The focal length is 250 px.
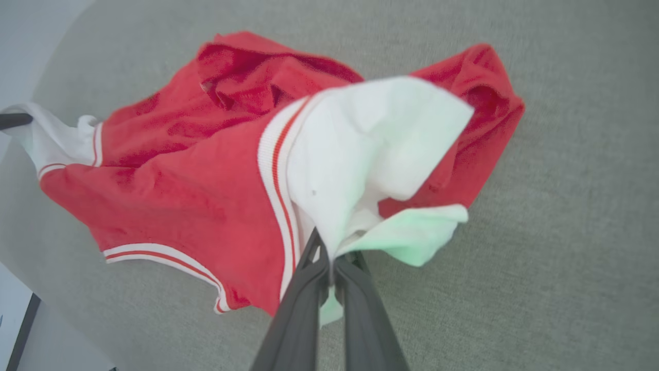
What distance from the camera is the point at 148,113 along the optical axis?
0.229 metres

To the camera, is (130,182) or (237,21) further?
(237,21)

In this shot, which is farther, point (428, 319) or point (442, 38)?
point (442, 38)

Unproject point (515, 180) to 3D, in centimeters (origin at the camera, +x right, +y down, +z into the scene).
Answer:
(11.6, -0.3, 15.6)

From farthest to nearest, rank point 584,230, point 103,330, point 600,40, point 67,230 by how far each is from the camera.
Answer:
point 67,230 → point 103,330 → point 600,40 → point 584,230

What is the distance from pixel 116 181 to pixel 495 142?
0.903 ft

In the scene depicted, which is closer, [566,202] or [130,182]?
[566,202]

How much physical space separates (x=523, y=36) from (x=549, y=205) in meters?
0.125

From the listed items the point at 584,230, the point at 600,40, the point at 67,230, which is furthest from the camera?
the point at 67,230

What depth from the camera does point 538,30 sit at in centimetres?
17.9

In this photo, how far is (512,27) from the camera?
184mm

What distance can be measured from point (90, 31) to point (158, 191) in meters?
0.391

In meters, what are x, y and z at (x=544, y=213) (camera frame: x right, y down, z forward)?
(0.129, 0.017, 0.149)

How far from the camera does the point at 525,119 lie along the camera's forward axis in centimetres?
16.4

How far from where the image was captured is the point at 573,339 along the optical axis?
0.435ft

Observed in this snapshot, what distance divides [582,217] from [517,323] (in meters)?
0.072

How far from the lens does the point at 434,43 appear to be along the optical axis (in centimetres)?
19.5

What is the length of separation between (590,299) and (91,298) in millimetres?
409

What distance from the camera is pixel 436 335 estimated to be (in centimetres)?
15.1

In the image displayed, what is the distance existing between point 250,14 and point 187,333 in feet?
1.011

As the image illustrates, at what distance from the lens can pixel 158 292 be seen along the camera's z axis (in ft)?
0.719

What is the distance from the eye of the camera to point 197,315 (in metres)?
0.202

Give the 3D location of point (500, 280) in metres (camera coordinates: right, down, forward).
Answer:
(0.101, 0.056, 0.147)
